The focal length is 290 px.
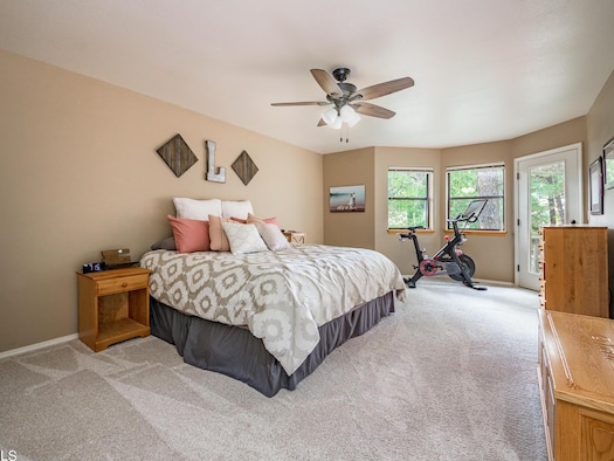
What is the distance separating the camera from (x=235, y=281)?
2.14 m

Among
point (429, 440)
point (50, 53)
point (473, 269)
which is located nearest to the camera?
point (429, 440)

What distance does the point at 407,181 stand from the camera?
5.79m

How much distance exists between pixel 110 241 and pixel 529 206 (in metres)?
5.88

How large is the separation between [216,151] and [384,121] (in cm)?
233

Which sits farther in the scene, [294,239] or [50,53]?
[294,239]

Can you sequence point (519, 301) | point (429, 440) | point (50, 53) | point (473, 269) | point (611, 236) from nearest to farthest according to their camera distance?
1. point (429, 440)
2. point (50, 53)
3. point (611, 236)
4. point (519, 301)
5. point (473, 269)

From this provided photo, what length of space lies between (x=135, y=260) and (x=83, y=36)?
2.03 metres

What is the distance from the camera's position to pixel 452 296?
4.35m

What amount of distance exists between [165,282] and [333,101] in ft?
7.43

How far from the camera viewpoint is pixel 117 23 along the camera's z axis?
199cm

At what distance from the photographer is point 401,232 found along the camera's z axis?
561 cm

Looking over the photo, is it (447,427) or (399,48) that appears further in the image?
(399,48)

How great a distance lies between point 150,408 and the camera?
169 cm

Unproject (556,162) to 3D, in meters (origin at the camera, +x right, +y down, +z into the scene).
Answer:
(3.59, -0.99, 4.40)

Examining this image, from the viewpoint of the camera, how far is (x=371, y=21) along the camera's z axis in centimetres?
202

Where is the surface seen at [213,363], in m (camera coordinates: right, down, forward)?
(-0.70, 0.98, 2.16)

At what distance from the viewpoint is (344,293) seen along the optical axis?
2451 mm

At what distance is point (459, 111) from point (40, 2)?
411 centimetres

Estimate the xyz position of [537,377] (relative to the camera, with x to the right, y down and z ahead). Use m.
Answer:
(1.59, 1.02, 2.11)

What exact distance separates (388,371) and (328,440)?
2.82ft

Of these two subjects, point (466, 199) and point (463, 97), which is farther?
point (466, 199)

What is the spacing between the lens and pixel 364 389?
196 centimetres
